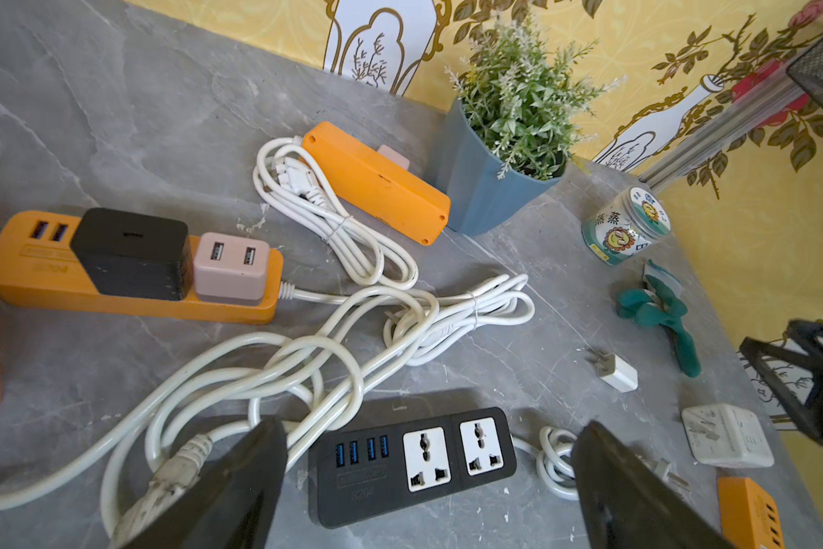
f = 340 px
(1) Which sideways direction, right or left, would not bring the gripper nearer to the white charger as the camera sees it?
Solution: left
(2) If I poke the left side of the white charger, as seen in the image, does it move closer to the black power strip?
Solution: no
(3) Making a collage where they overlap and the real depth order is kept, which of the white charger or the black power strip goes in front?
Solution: the black power strip
